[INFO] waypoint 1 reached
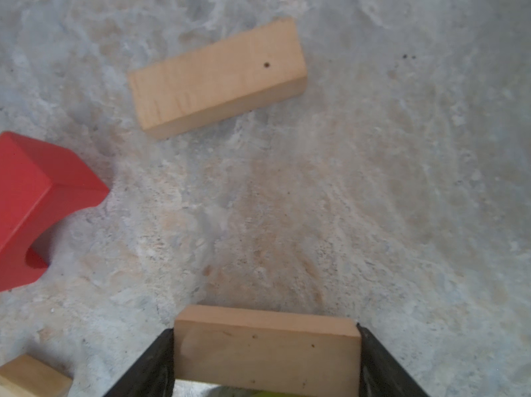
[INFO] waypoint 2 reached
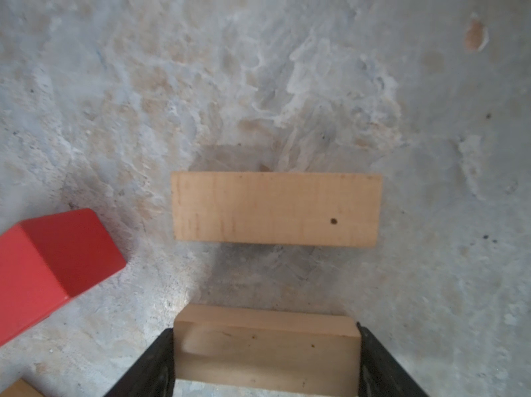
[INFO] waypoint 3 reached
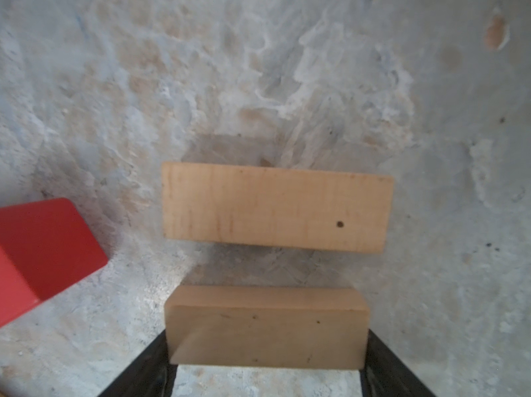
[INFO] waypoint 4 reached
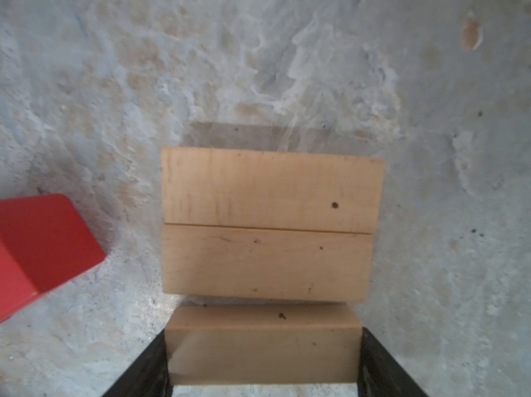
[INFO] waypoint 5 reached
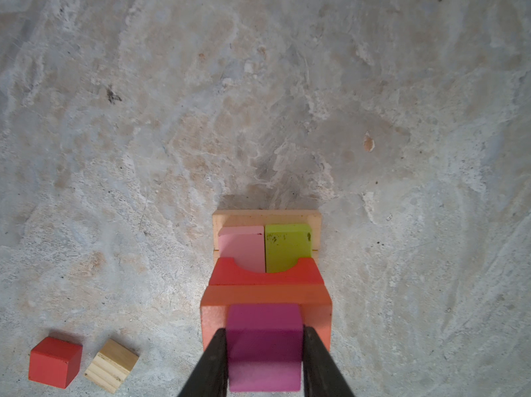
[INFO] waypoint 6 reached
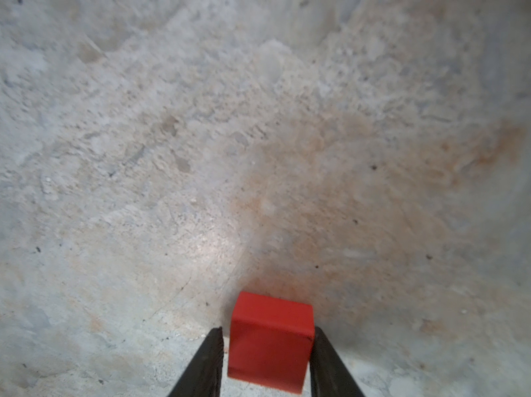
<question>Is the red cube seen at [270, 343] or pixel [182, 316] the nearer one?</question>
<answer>The red cube seen at [270, 343]</answer>
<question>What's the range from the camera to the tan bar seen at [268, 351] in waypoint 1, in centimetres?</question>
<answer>Approx. 8.1 centimeters</answer>
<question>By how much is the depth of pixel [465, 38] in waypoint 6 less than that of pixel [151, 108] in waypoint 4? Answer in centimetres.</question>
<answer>2.4 centimeters</answer>
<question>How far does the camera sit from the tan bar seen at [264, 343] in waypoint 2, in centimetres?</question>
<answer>Approx. 8.2 centimeters</answer>
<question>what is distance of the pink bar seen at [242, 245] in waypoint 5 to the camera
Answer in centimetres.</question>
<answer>Approx. 14.0 centimeters</answer>
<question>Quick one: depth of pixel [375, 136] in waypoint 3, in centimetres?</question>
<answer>Approx. 8.4 centimeters</answer>
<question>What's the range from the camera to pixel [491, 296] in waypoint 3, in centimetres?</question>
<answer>Approx. 9.0 centimeters</answer>
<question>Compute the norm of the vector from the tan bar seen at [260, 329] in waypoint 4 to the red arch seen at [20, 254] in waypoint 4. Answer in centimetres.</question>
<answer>Approx. 7.8 centimeters</answer>
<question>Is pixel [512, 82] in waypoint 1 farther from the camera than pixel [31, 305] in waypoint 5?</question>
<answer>No</answer>
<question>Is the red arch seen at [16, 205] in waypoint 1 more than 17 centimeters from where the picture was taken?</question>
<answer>No</answer>
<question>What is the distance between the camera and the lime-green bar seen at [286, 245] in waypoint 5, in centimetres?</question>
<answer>Approx. 14.0 centimeters</answer>
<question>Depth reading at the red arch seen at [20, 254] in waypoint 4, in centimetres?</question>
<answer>Approx. 6.4 centimeters</answer>
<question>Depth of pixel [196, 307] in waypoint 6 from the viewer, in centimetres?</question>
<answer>Approx. 9.8 centimeters</answer>
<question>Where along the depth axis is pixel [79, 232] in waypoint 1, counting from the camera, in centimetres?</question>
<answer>Approx. 11.4 centimeters</answer>
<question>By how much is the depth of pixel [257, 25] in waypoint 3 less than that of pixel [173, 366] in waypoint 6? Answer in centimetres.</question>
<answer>2.8 centimeters</answer>
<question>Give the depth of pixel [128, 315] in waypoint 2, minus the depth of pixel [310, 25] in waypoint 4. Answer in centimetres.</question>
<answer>2.1 centimeters</answer>
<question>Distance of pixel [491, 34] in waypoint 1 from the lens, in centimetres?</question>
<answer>Approx. 10.6 centimeters</answer>
